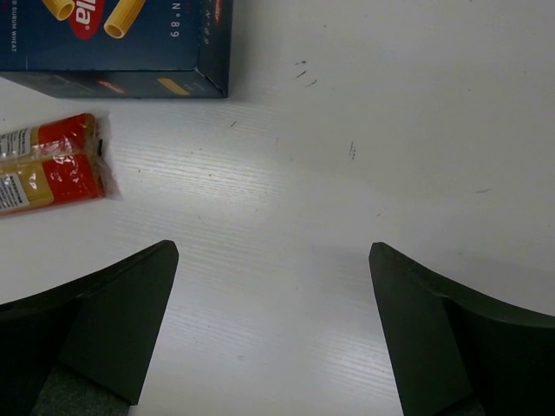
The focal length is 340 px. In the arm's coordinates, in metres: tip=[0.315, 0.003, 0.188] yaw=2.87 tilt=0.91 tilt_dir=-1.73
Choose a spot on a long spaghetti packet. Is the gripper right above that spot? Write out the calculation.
Long spaghetti packet: pixel (53, 165)
Where the gripper would land: (305, 231)
Error right in the image ~ -0.243 m
Error up in the image ~ 0.062 m
Image right, in the arm's axes = (cos(yaw), sin(yaw)) = (cos(2.87), sin(2.87)) = (-0.963, 0.268)
Image up, in the arm's axes = (-sin(yaw), cos(yaw)) = (-0.268, -0.963)
Move = error right * image right + error up * image up = -0.243 * (-0.963, 0.268) + 0.062 * (-0.268, -0.963) = (0.217, -0.125) m
New position = tip + move = (0.315, 0.003) + (0.217, -0.125) = (0.532, -0.122) m
Distance to move = sqrt(0.217**2 + (-0.125)**2) = 0.250 m
Lined up (within 0.02 m)? 0.250 >= 0.02, so no
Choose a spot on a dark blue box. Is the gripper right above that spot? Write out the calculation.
Dark blue box: pixel (62, 48)
Where the gripper would land: (305, 231)
Error right in the image ~ -0.192 m
Error up in the image ~ 0.150 m
Image right, in the arm's axes = (cos(yaw), sin(yaw)) = (cos(2.87), sin(2.87)) = (-0.963, 0.268)
Image up, in the arm's axes = (-sin(yaw), cos(yaw)) = (-0.268, -0.963)
Move = error right * image right + error up * image up = -0.192 * (-0.963, 0.268) + 0.150 * (-0.268, -0.963) = (0.145, -0.196) m
New position = tip + move = (0.315, 0.003) + (0.145, -0.196) = (0.460, -0.193) m
Distance to move = sqrt(0.145**2 + (-0.196)**2) = 0.244 m
Lined up (within 0.02 m)? 0.244 >= 0.02, so no
